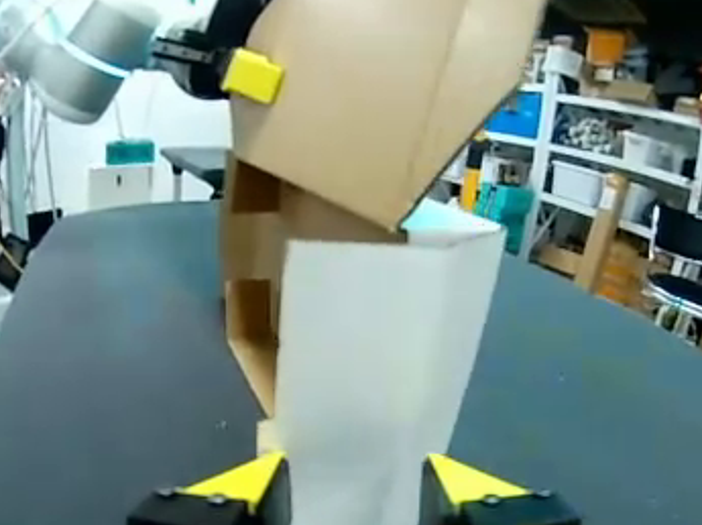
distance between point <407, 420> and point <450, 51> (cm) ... 10.8
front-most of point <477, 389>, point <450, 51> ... point <450, 51>
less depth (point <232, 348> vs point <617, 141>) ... point <232, 348>
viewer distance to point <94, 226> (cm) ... 56.7
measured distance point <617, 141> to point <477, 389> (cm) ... 270.9
